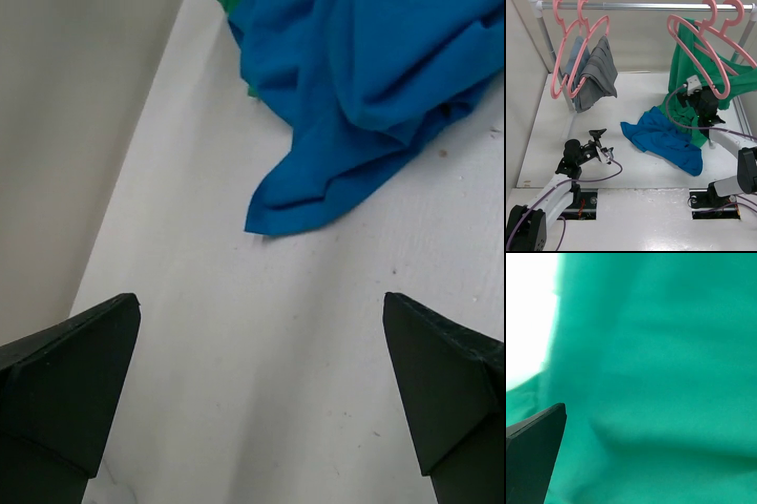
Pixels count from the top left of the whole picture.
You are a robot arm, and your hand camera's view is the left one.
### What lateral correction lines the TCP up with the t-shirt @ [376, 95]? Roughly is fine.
right 58 millimeters

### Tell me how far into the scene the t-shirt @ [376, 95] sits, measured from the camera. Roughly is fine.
206 millimeters

